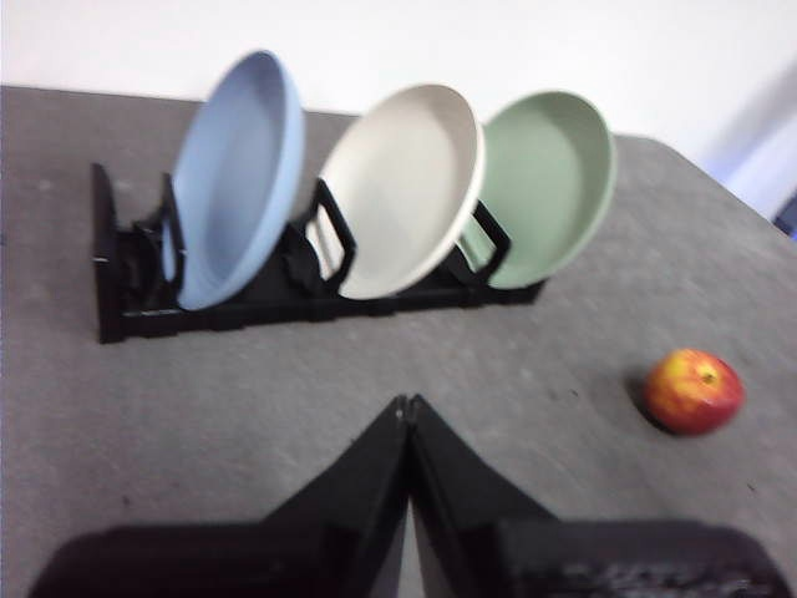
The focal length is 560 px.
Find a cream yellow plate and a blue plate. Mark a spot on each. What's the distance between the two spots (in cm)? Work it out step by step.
Cream yellow plate: pixel (405, 187), depth ≈ 51.3 cm
Blue plate: pixel (238, 175), depth ≈ 45.6 cm
Offset in the image plane ≈ 13.4 cm
Depth offset = 51.3 − 45.6 = 5.7 cm
Total distance = √(offset in the image plane² + depth offset²) = √(13.4² + 5.7²) = 14.6 cm
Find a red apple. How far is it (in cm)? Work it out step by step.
Location: (694, 390)
Edges: (659, 425), (722, 362)
Size in the image = √((722 − 659)² + (425 − 362)²) = 89 px
Actual size ≈ 7.8 cm
Depth = focal length × actual size ÷ size in the image = 560 × 7.8 ÷ 89 = 49.1 cm
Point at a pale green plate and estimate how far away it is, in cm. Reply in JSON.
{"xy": [548, 186], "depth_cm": 56.2}
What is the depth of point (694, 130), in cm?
120.2
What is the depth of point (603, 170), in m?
0.503
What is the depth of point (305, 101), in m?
0.795
